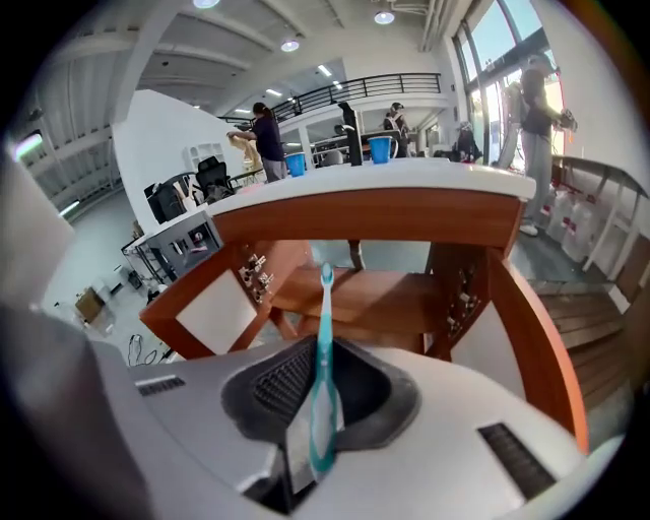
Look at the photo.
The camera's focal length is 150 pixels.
Out of pixel (299, 249) and pixel (274, 319), closest to the camera is pixel (274, 319).
The camera is separated from pixel (330, 231) by 22.2 cm.
From pixel (274, 319) to pixel (299, 249) it is 31.4 cm.
Of the two, pixel (231, 218) and pixel (440, 154), the farther is pixel (440, 154).
